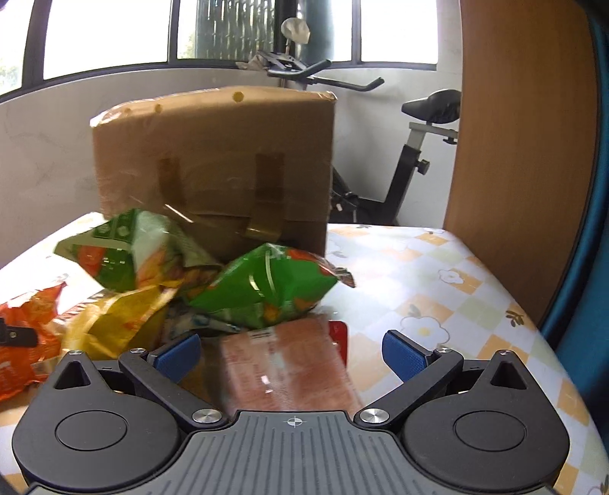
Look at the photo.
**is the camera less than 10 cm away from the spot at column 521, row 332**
No

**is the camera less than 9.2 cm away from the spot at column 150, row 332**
No

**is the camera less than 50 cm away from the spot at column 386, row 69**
No

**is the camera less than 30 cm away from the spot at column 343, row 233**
No

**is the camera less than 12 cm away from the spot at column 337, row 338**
No

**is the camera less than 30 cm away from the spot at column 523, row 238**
No

